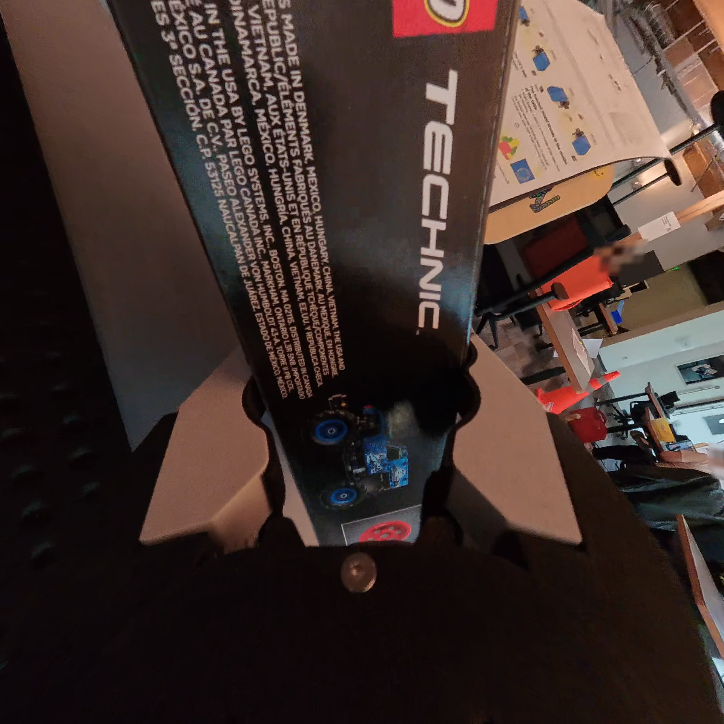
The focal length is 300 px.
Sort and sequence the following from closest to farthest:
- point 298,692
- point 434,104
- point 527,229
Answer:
point 298,692, point 434,104, point 527,229

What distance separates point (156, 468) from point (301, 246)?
0.205 feet

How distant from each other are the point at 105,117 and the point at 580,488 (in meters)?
0.445

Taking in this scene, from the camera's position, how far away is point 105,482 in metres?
0.186

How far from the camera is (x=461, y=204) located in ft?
0.254

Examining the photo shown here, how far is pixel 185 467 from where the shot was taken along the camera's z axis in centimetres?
7.1

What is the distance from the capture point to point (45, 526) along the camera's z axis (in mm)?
164

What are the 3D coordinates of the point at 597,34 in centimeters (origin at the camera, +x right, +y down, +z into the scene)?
(38.2, -53.1, 49.3)

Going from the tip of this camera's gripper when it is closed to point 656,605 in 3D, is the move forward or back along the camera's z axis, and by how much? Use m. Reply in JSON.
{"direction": "back", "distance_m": 0.103}

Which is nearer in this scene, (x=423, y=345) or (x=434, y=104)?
(x=434, y=104)

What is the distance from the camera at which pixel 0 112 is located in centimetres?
21.5

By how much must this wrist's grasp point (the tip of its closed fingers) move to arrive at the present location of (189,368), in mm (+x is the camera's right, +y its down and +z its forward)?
(-149, 21, 109)

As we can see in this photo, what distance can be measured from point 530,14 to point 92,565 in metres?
0.716

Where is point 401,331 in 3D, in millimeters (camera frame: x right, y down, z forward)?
(12, -9, 93)

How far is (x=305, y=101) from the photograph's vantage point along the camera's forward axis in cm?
6.1

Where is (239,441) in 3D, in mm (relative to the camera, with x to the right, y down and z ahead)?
(-31, 20, 77)

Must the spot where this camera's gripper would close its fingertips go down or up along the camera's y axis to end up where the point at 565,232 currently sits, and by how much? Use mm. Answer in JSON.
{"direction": "up", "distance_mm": 511}

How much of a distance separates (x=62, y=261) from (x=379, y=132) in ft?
0.842

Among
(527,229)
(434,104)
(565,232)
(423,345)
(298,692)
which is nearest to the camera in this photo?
(298,692)

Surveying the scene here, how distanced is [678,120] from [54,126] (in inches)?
304.58

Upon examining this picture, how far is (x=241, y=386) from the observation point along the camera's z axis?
0.096 meters

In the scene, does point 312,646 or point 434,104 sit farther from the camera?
point 434,104

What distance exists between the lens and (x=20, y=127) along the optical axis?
0.723 ft

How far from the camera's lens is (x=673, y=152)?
2.382m

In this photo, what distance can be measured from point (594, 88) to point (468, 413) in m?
0.620

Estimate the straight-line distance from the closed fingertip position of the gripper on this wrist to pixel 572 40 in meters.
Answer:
0.621

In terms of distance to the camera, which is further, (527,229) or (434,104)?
(527,229)
